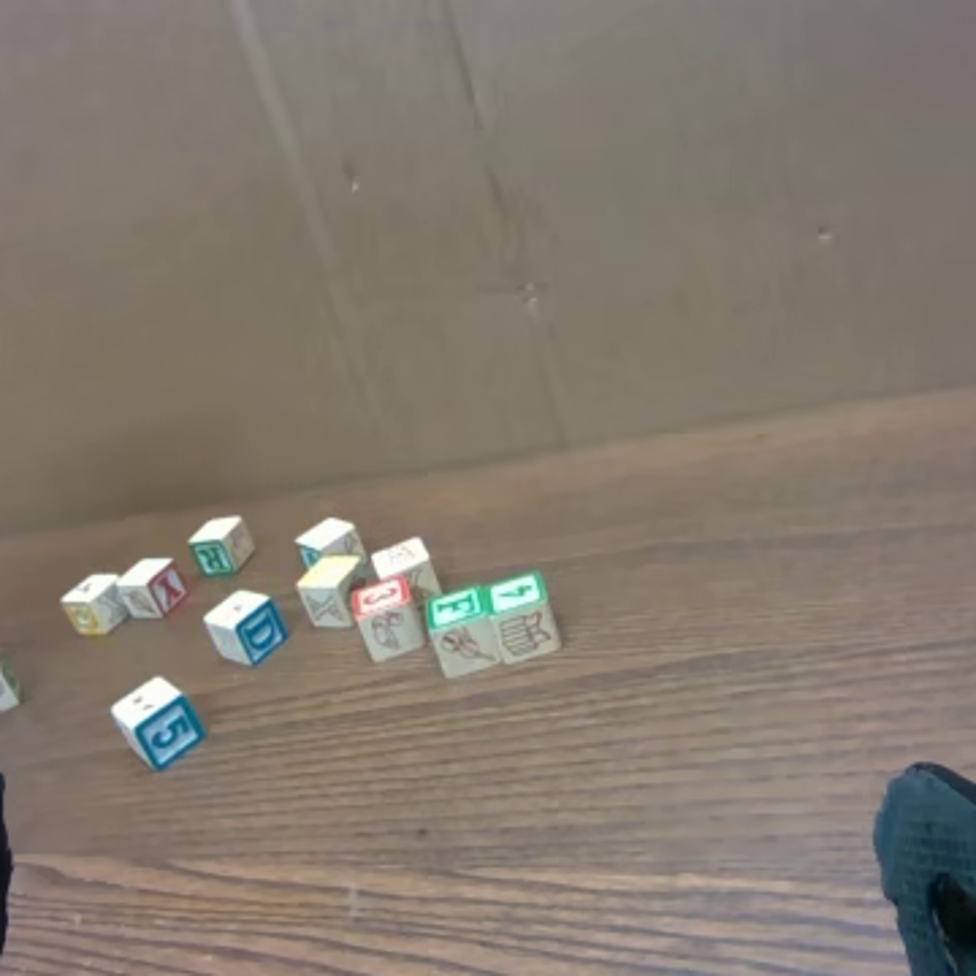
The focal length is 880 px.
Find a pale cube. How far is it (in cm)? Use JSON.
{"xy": [245, 624], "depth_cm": 50.4}
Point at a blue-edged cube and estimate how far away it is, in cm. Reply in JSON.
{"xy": [155, 714], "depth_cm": 44.0}
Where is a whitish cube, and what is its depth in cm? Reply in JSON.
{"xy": [462, 635], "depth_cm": 43.3}
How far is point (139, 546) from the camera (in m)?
0.740
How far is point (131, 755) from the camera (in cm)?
46.4
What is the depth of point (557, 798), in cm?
34.8
